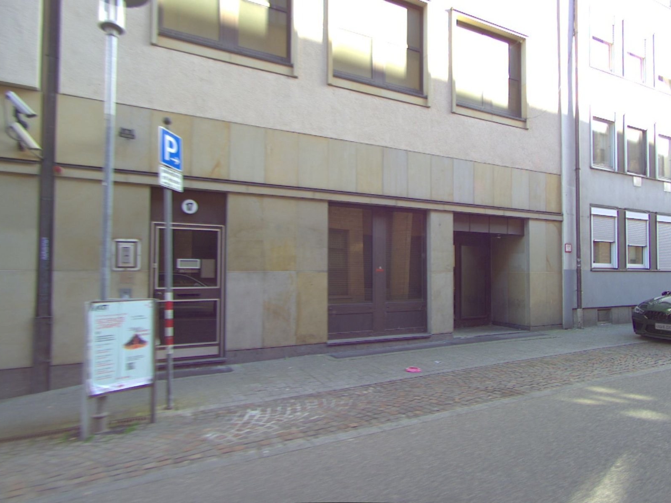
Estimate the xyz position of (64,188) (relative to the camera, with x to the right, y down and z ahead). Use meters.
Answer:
(-3.86, -0.87, 6.00)

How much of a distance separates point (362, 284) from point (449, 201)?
263 cm

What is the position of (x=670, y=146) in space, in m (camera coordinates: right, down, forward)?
(10.75, -3.22, 12.99)

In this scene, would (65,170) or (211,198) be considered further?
(211,198)

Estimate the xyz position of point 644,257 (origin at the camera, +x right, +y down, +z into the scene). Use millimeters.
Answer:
(9396, 159, 12290)

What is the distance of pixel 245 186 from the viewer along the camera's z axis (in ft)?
23.1

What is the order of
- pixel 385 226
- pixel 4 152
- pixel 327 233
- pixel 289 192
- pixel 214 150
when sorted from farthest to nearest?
1. pixel 385 226
2. pixel 327 233
3. pixel 289 192
4. pixel 214 150
5. pixel 4 152

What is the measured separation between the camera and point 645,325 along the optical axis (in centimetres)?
915

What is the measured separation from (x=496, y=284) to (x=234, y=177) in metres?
7.44

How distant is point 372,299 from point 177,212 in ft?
13.0

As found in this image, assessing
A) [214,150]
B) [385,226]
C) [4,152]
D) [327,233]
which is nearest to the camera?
[4,152]

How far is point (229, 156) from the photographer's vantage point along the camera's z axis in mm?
6956

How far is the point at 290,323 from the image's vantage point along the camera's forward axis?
7.37 metres

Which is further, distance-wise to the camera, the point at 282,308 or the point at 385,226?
the point at 385,226

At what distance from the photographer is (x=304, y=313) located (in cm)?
750

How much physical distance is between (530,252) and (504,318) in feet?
5.93

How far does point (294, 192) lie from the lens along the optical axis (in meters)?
7.43

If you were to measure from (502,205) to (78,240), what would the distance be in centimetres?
853

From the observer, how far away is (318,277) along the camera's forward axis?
300 inches

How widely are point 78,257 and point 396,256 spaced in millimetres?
5860

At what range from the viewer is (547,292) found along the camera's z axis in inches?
406

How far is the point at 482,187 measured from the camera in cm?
946
